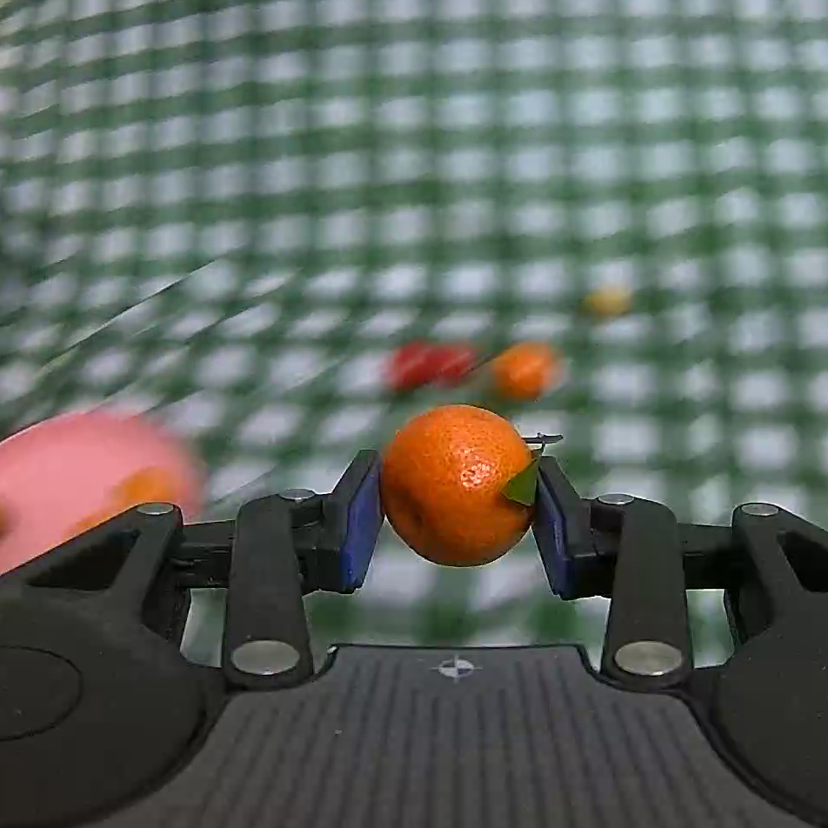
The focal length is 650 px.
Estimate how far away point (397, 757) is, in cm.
4.4
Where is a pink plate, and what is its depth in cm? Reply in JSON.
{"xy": [52, 481], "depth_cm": 38.1}
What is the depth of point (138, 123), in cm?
62.0
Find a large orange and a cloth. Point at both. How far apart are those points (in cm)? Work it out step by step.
Large orange: pixel (448, 465), depth: about 12.7 cm
Cloth: pixel (313, 109), depth: about 61.1 cm
Gap in the image plane: about 27.4 cm
Depth gap = 61.1 - 12.7 = 48.4 cm
Distance = sqrt(gap in the image plane^2 + depth gap^2) = sqrt(27.4^2 + 48.4^2) = 55.6 cm
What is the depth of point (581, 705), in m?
0.051
